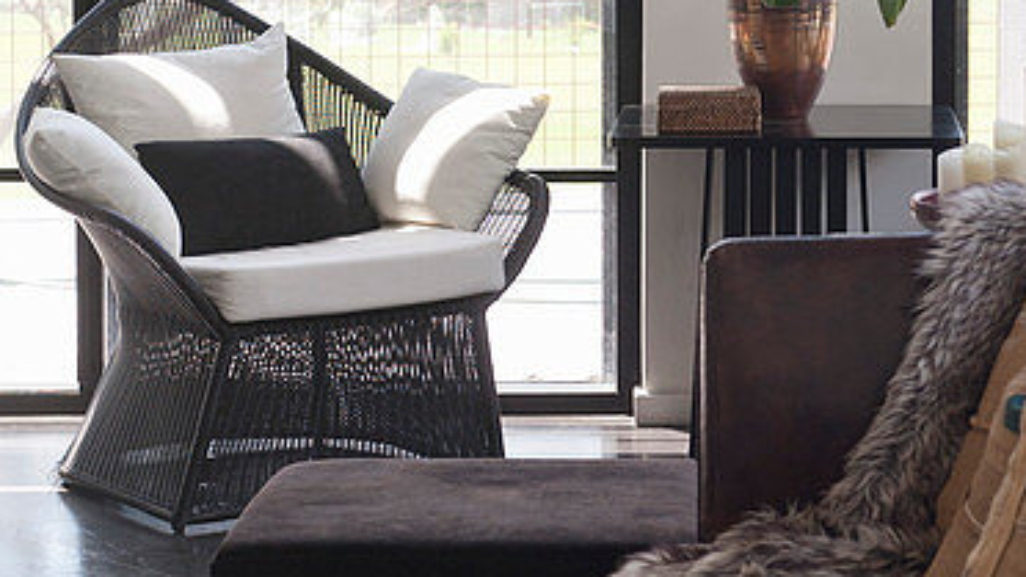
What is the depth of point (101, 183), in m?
5.04
